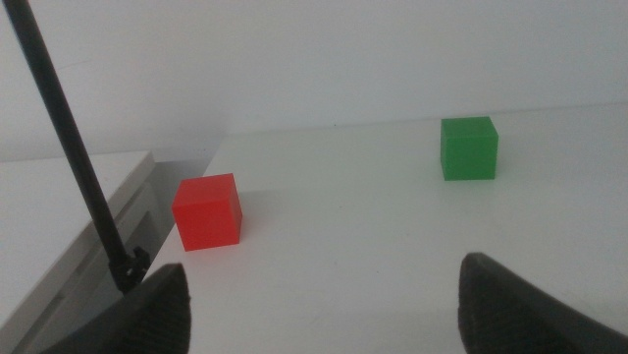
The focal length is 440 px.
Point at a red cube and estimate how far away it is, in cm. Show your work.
Location: (206, 205)
Edges: (201, 177), (212, 247)
Size in the image = sqrt((212 - 201)^2 + (247 - 177)^2) = 71 px
Actual size ≈ 6.9 cm
Depth = focal length * actual size / size in the image = 440 * 6.9 / 71 = 42.8 cm
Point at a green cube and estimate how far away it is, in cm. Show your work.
Location: (467, 133)
Edges: (469, 118), (469, 179)
Size in the image = 179 - 118 = 61 px
Actual size ≈ 6.7 cm
Depth = focal length * actual size / size in the image = 440 * 6.7 / 61 = 48.3 cm
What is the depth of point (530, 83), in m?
0.60
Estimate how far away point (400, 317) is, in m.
0.33
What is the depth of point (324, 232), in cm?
43.5
